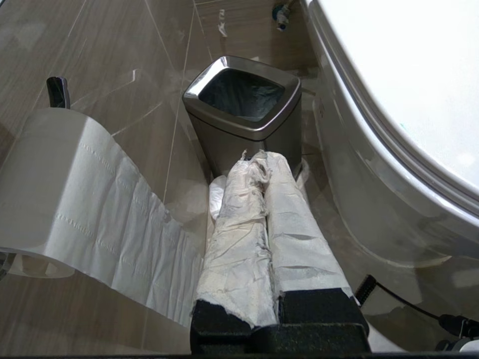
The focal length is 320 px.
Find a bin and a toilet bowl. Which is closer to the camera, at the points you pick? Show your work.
Bin: pixel (241, 97), depth ≈ 77.7 cm
Toilet bowl: pixel (430, 106), depth ≈ 36.8 cm
Compare the depths: 36.8 < 77.7
Answer: toilet bowl
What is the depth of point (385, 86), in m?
0.40
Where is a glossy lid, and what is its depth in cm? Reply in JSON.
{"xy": [445, 56], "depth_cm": 39.9}
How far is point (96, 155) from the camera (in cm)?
22.0
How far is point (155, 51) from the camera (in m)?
0.60
